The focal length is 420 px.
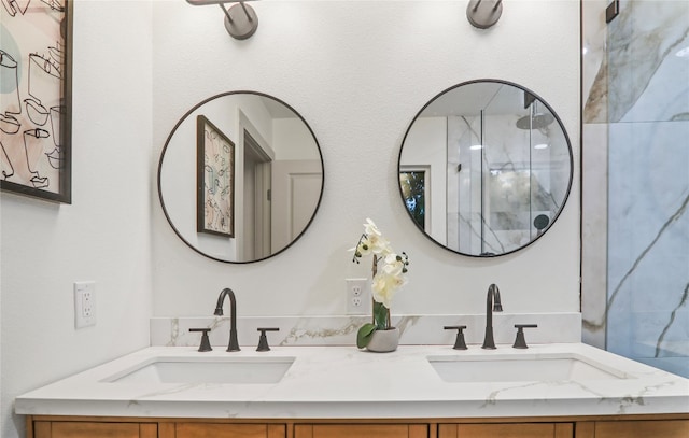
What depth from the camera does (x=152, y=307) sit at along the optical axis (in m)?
1.57

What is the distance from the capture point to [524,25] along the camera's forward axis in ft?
5.20

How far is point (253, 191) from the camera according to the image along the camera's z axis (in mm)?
1563

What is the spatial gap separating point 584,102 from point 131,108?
164cm

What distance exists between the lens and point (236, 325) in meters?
1.50

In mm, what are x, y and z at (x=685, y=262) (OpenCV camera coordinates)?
(1016, 128, 1250)

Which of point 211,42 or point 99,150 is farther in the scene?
point 211,42

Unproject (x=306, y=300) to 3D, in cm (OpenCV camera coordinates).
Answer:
(-14, 31, 157)

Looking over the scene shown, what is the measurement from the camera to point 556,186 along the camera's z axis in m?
1.56

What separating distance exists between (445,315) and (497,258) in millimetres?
291

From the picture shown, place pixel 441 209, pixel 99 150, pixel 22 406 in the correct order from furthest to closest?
pixel 441 209 > pixel 99 150 > pixel 22 406

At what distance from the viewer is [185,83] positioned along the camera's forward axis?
161 centimetres

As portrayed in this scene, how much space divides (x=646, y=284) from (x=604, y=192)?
0.35m

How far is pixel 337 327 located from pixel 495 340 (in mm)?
582

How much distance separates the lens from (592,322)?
1.54 metres

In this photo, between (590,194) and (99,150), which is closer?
(99,150)

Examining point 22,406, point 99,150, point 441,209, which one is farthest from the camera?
point 441,209

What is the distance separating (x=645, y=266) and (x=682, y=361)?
301 millimetres

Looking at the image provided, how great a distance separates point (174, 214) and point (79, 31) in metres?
0.65

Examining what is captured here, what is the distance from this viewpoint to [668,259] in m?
1.31

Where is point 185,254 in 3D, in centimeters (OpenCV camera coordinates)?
(-60, 13, 158)

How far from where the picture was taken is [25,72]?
982 mm

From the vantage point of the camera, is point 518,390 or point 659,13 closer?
point 518,390
